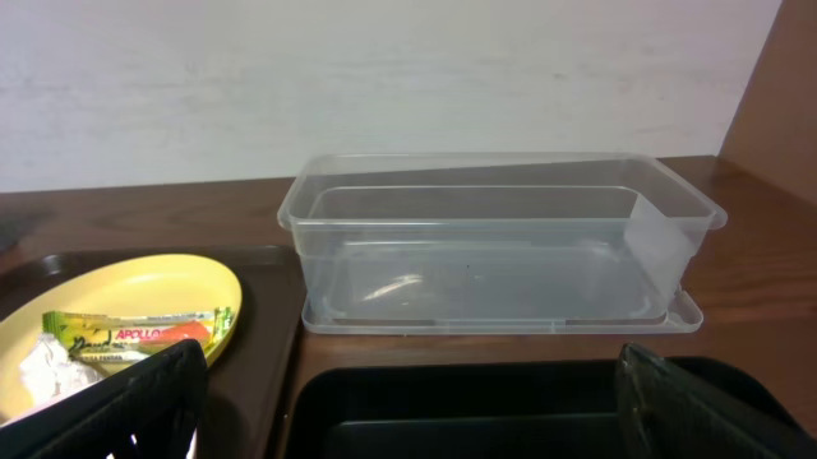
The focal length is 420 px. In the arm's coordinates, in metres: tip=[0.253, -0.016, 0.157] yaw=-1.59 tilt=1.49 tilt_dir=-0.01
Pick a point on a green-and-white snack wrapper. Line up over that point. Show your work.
Green-and-white snack wrapper: pixel (142, 334)
Where the gripper would land: below the picture
Gap right in the picture ≈ -0.211 m
Gap up in the picture ≈ 0.167 m
Picture right, in the arm's axes = (cos(yaw), sin(yaw)) = (cos(-1.59), sin(-1.59)) = (-0.019, -1.000)
Picture up, in the arm's axes = (-sin(yaw), cos(yaw)) = (1.000, -0.019)
Move = gap right × picture right + gap up × picture up = -0.211 × (-0.019, -1.000) + 0.167 × (1.000, -0.019) = (0.171, 0.208) m
New position = tip + move = (0.253, -0.016) + (0.171, 0.208) = (0.424, 0.192) m
Length of the move = √(0.171² + 0.208²) = 0.269 m
Lined up already (within 0.02 m)? 0.269 ≥ 0.02, so no
